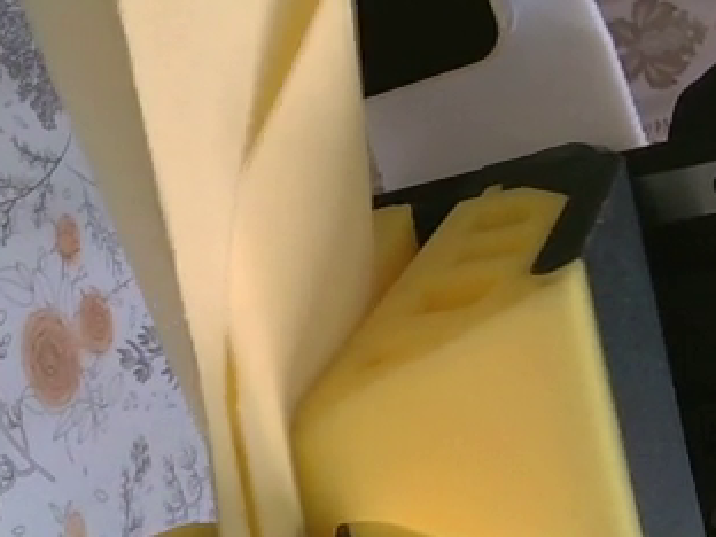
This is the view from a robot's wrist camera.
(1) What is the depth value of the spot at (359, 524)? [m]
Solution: ~0.088 m
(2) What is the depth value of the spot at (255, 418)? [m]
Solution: ~0.085 m
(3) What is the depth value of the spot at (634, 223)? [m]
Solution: ~0.134 m
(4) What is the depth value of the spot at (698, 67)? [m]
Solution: ~0.646 m
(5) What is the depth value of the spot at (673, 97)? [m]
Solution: ~0.651 m
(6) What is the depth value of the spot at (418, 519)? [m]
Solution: ~0.095 m
